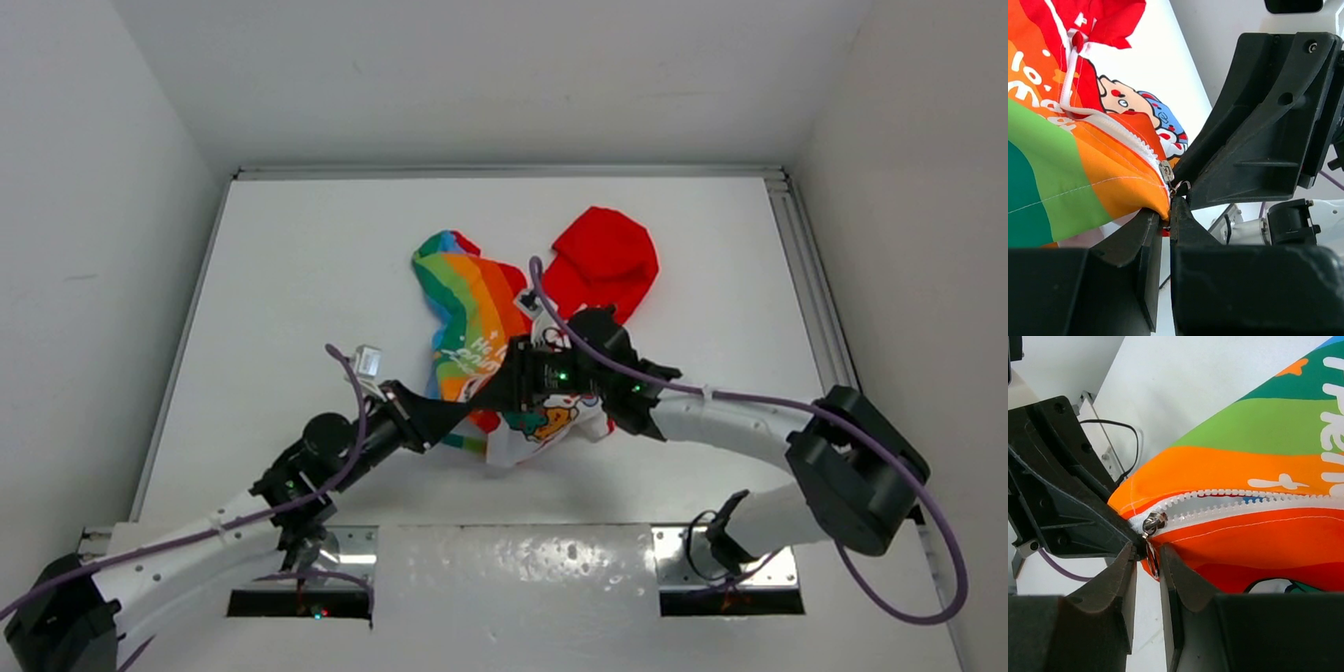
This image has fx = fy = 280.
the white zipper teeth at x=1257, y=505 depth along approach from the fingertips	0.3 inches
the white zipper teeth at x=1257, y=505 side relative to gripper (left/right)	Right
